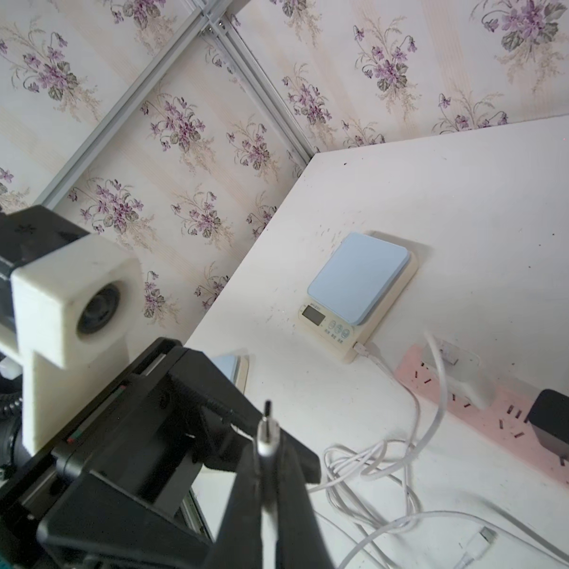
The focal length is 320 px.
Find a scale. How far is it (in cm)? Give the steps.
Location: (361, 281)
Endpoints: (318, 340), (388, 242)
Apparent size = sqrt((388 - 318)**2 + (340 - 242)**2) = 120 px
Real size ~ 16.8 cm
Depth = focal length * real size / apparent size = 320 * 16.8 / 120 = 44.8 cm
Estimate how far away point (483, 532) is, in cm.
26.6
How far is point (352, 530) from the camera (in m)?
0.329
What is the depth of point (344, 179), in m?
0.691
